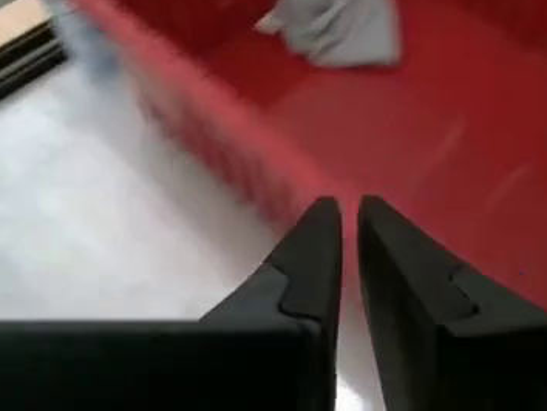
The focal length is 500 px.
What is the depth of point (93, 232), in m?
0.549
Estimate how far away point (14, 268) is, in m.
0.526
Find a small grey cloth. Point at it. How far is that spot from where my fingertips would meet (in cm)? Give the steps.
Where the fingertips would meet: pixel (344, 220), depth ≈ 10.9 cm
Small grey cloth: pixel (336, 19), depth ≈ 63.7 cm
Ahead = object depth - fingertip depth = 63.7 - 10.9 = 52.8 cm
Right of the fingertips ≈ 4.1 cm
Down from the fingertips ≈ -16.7 cm
Total distance = sqrt(ahead^2 + right^2 + down^2) = sqrt(52.8^2 + 4.1^2 + (-16.7)^2) = 55.5 cm
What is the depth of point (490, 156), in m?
0.540
